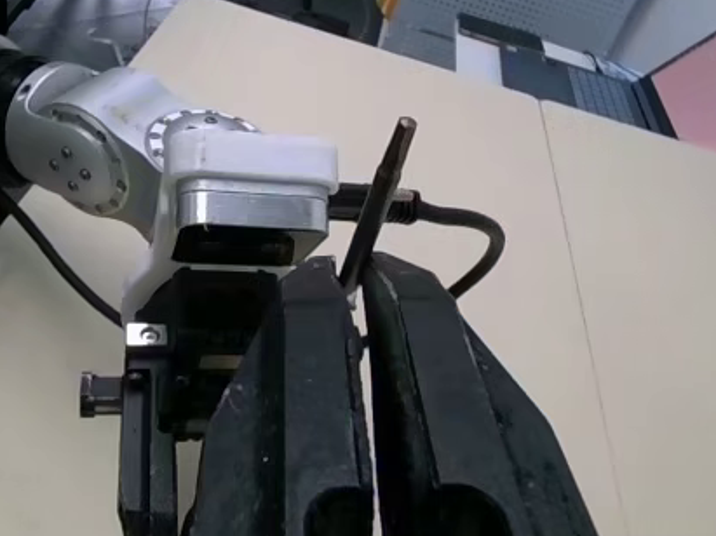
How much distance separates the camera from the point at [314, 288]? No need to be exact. 0.08 meters
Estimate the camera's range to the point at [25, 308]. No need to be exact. 0.36 meters
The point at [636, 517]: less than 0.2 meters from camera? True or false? false
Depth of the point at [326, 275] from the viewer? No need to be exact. 0.09 meters
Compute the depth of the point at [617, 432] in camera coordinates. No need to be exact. 0.44 meters
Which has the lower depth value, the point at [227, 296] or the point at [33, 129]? the point at [227, 296]
